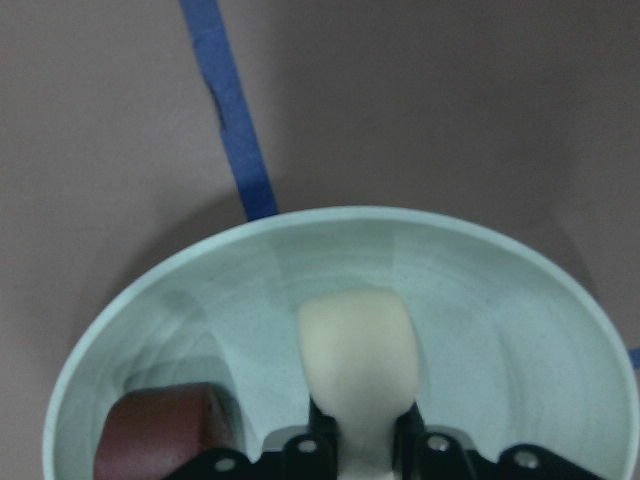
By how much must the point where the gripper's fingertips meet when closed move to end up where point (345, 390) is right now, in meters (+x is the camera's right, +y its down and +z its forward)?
(-0.006, -0.018, -0.037)

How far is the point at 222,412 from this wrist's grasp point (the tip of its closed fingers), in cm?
4.8

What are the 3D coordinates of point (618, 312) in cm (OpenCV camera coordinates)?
(10.8, 2.7, 17.0)

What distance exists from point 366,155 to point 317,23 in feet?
0.132

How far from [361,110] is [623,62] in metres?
0.080

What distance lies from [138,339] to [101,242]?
3.3 centimetres

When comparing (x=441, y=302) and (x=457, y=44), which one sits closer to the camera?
(x=457, y=44)

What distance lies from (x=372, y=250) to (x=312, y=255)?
18 millimetres

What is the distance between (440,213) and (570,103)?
2.01 inches

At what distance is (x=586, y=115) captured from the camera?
14.3 centimetres

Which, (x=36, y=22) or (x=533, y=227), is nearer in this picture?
(x=36, y=22)

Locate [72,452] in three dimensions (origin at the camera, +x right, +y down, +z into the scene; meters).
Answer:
(-0.083, 0.070, 0.151)

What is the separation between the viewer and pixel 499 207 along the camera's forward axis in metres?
0.152

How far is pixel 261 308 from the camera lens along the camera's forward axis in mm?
154

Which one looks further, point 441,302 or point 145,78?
point 441,302

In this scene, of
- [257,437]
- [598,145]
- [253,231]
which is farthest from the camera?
[257,437]

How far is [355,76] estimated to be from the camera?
0.136 m

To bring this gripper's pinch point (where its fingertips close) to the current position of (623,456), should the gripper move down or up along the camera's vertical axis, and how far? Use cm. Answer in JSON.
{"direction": "down", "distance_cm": 1.8}

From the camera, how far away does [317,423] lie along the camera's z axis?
12.7 cm

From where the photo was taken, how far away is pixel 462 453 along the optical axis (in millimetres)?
110

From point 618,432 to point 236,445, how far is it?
0.137m

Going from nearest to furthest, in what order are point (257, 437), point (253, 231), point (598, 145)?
1. point (253, 231)
2. point (598, 145)
3. point (257, 437)

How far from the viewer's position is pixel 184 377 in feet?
0.536

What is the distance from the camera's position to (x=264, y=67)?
134 mm

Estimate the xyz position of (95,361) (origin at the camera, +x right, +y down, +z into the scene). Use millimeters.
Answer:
(-69, 37, 139)

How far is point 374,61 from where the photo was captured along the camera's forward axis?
0.135 meters

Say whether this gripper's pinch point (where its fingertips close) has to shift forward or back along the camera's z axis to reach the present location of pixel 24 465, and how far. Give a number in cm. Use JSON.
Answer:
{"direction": "forward", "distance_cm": 2.0}
